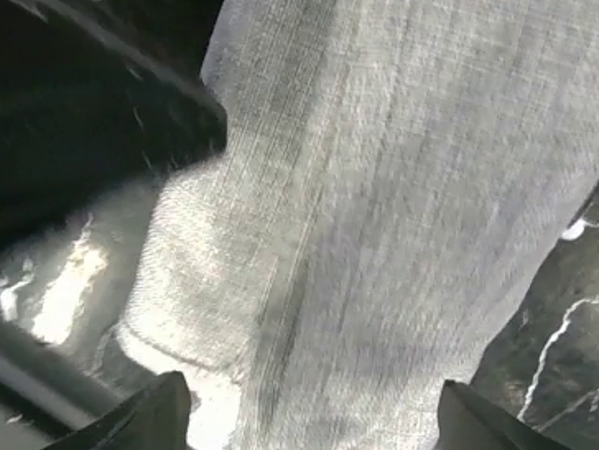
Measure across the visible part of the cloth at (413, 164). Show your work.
Physical size ~ 9.0 cm
Opposite edges: (212, 41), (550, 248)
Size in the image = sqrt((550 - 212)**2 + (248 - 41)**2) = 396 px
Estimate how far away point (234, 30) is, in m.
0.14
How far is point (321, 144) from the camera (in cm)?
13.3
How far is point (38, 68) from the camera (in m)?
0.11
